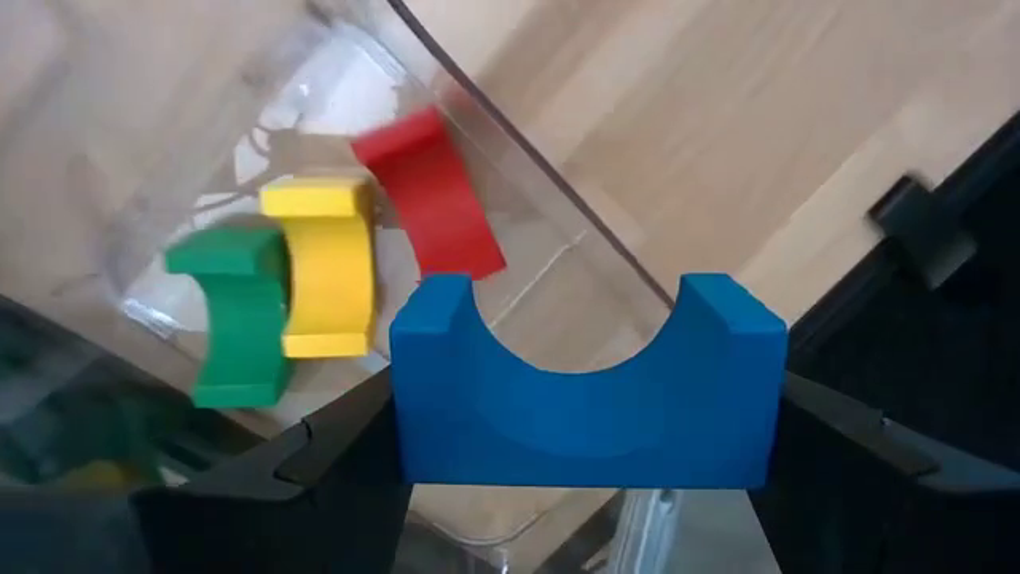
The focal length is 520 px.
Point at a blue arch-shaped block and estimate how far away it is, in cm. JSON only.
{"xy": [588, 391], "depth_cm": 9.6}
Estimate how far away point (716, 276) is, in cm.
10.1
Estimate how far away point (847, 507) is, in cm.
6.6
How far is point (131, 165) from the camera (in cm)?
19.0
